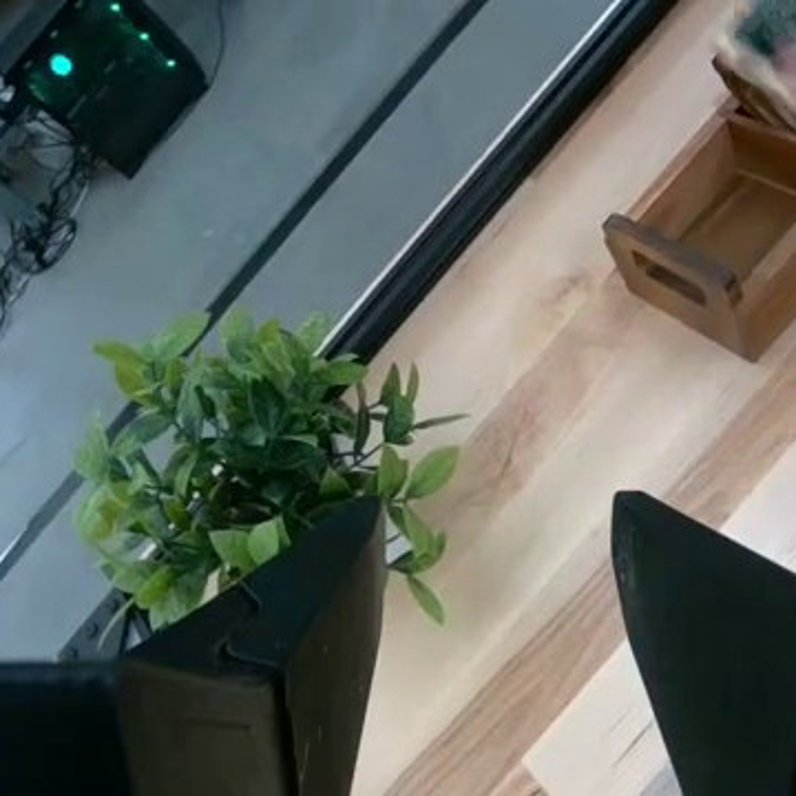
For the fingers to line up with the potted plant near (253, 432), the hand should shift 3.4 inches left.
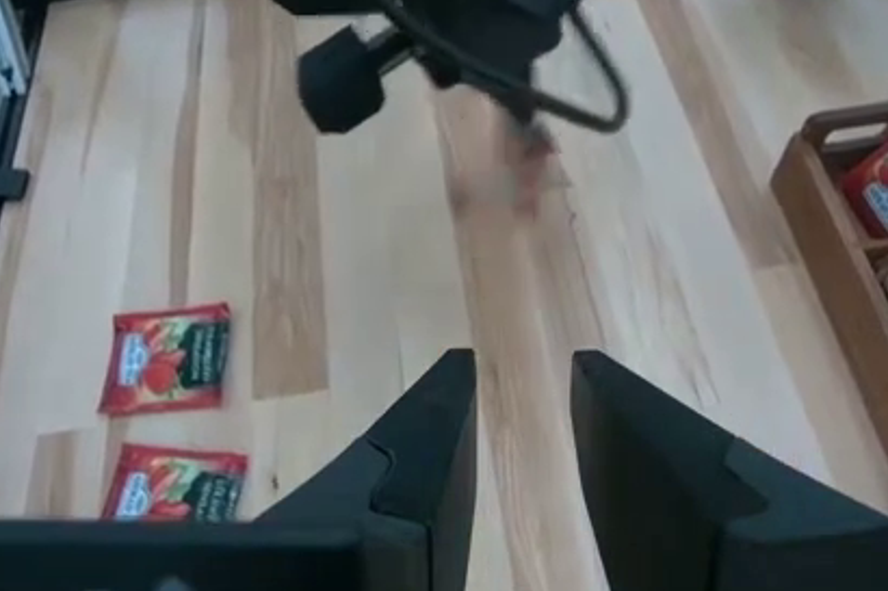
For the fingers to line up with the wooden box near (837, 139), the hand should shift 9.2 inches right.
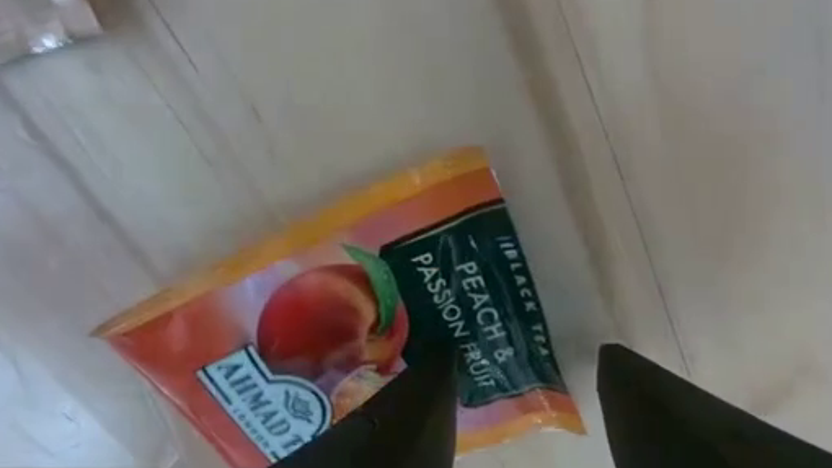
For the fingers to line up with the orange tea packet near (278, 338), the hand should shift 2.0 inches left.
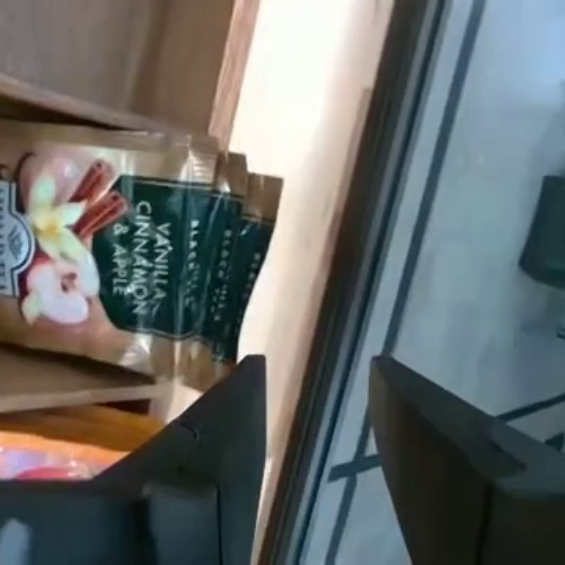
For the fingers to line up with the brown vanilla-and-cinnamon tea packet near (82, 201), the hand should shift 2.3 inches left.
